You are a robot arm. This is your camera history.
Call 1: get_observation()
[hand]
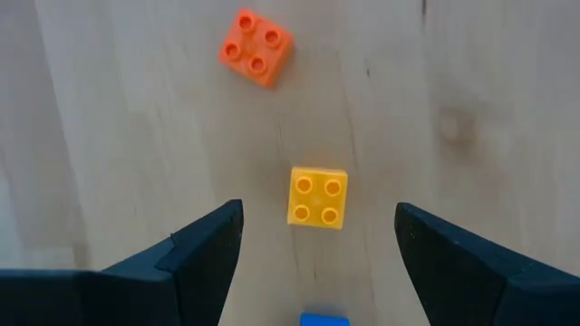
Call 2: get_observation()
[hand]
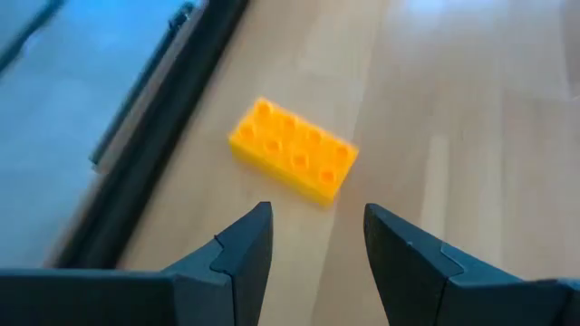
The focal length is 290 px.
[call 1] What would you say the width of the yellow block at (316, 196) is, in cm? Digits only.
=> 3.2
